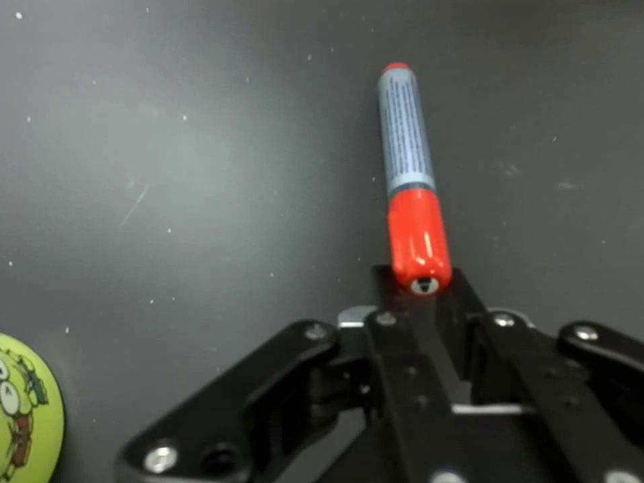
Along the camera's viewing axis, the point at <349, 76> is 10 in out.
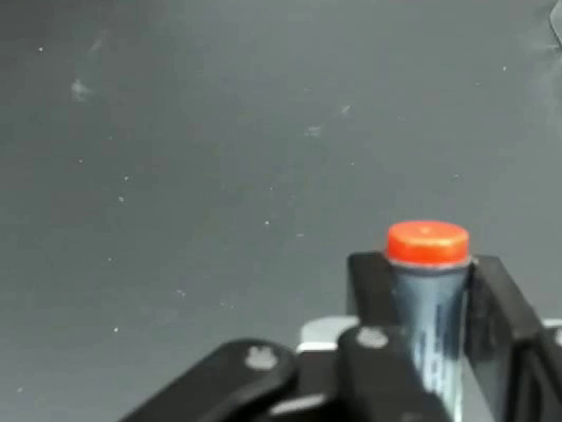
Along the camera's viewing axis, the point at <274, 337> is 14 in out.
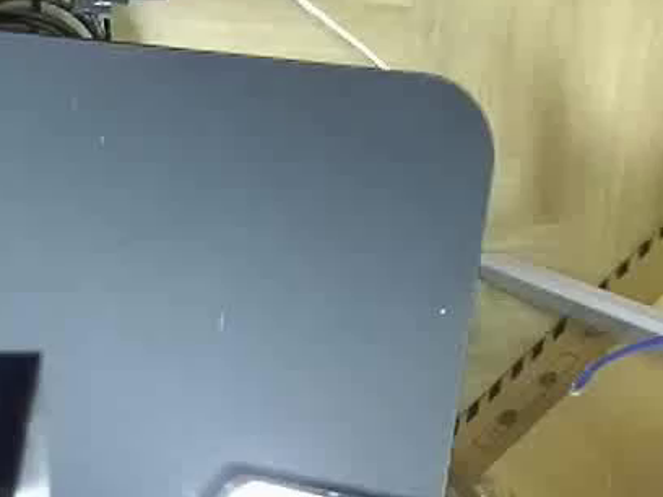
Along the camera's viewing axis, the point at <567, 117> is 72 in out.
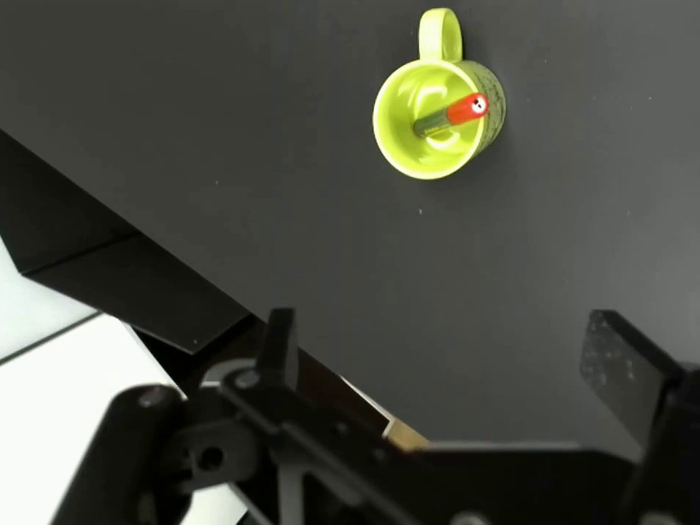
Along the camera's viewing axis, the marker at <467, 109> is 15 in out.
